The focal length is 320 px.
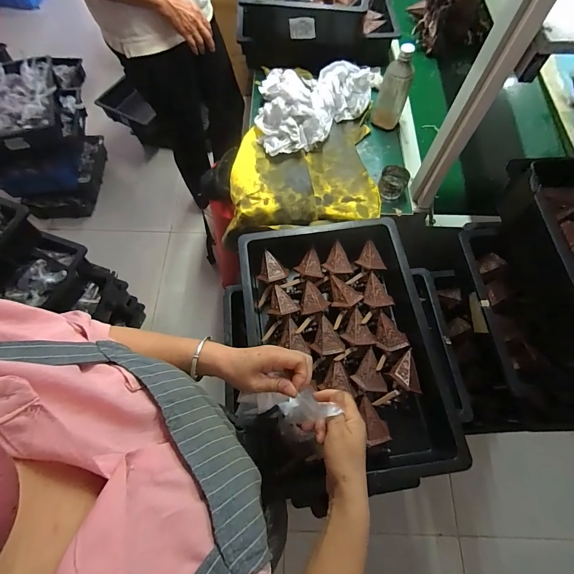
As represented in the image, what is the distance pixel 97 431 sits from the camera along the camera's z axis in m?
0.240

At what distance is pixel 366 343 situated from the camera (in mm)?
582

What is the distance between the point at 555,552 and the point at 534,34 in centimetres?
175.6

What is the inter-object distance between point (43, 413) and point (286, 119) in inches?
30.11

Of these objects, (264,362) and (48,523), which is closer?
(48,523)

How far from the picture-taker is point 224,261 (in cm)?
139.0

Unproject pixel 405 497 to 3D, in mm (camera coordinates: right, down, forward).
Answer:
(421, 748, 1145)

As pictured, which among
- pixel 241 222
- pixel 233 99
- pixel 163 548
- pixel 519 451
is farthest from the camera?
pixel 233 99

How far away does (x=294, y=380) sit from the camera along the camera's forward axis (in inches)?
15.60

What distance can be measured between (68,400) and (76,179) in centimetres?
156.8

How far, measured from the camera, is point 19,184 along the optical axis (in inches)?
54.84

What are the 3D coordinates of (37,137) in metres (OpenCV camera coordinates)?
(-0.950, -0.571, 1.228)

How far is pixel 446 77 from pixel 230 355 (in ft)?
3.833

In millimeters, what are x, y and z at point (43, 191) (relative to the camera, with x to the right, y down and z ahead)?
(-1086, -427, 1436)

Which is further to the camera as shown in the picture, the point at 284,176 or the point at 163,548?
the point at 284,176

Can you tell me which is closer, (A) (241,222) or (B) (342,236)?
(B) (342,236)

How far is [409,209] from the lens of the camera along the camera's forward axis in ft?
2.499

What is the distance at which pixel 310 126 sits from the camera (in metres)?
0.787

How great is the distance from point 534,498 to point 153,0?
5.929ft

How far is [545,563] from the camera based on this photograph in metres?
1.233

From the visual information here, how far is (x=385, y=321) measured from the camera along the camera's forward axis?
1.991 ft

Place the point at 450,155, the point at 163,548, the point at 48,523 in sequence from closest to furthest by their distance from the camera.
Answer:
the point at 48,523
the point at 163,548
the point at 450,155

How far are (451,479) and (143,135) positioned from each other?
83.06 inches
